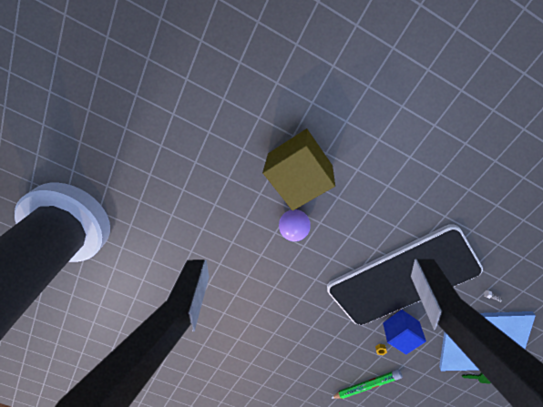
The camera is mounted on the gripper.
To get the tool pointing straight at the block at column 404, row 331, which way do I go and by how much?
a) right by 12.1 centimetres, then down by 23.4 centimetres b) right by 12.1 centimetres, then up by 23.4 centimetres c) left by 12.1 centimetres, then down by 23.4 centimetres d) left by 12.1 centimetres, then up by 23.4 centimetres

a

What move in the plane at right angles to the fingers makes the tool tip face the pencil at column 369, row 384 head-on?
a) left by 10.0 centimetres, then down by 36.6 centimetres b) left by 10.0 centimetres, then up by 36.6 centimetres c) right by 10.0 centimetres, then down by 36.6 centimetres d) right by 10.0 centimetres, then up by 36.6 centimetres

c

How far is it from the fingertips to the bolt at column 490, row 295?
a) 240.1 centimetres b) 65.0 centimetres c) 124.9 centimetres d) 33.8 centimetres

d

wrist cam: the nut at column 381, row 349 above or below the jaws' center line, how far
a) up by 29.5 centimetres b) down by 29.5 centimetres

b

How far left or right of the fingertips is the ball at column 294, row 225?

left by 0.3 centimetres

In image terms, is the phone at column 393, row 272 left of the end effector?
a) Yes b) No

b

